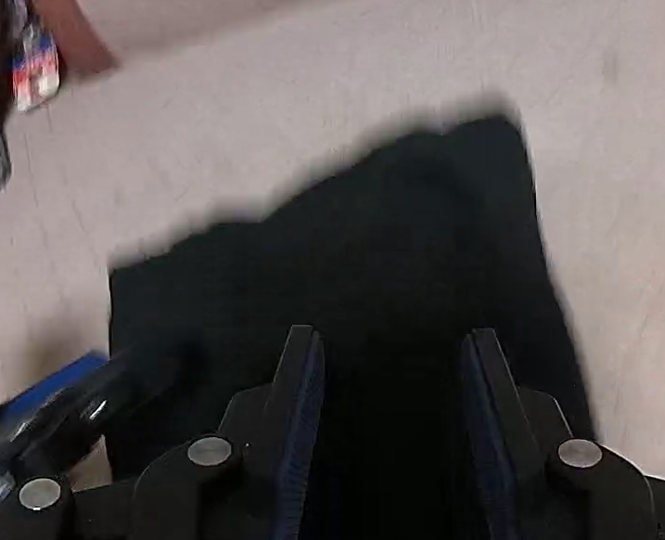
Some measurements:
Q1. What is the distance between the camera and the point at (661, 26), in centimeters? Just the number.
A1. 25.0

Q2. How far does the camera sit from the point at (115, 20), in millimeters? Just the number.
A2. 472

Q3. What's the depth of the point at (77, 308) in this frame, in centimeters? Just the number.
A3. 32.6

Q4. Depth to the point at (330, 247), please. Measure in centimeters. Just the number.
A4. 20.9

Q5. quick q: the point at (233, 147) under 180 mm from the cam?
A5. No.

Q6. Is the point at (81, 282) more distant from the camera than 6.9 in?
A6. Yes.

